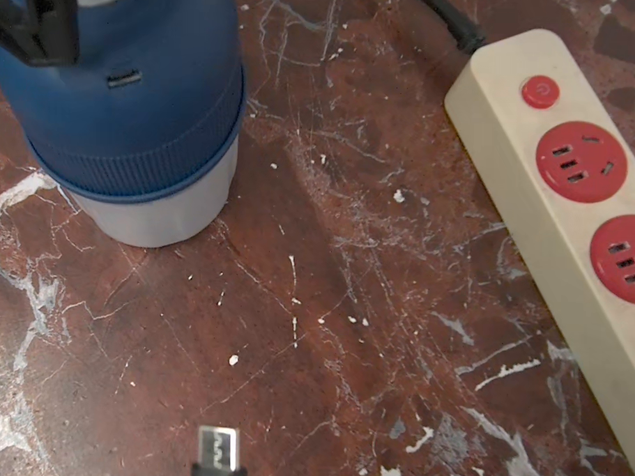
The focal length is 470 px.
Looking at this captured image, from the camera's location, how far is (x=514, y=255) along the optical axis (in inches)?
10.04

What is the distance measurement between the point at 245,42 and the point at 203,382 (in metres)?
0.181

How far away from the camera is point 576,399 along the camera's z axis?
234 millimetres

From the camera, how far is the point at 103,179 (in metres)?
0.156

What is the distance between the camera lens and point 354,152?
0.264 metres

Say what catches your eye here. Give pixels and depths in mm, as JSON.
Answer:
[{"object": "small slot-shaped port", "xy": [123, 78], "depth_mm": 134}]

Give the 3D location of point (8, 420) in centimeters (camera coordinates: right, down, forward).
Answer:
(-14.3, 7.8, 18.6)

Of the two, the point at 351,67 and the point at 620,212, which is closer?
the point at 620,212

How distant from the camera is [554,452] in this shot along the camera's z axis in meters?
0.223

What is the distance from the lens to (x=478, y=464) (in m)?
0.216

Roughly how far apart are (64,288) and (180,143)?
108 millimetres

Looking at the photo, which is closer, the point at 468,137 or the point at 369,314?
the point at 369,314

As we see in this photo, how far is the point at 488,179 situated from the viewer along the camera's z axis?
0.859 feet

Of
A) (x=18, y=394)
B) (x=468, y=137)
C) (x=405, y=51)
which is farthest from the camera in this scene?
(x=405, y=51)

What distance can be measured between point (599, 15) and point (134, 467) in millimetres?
333

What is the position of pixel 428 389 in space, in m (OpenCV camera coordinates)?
(0.048, 0.065, 0.224)

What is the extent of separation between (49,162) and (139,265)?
0.077 m

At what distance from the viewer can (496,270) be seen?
0.251 meters
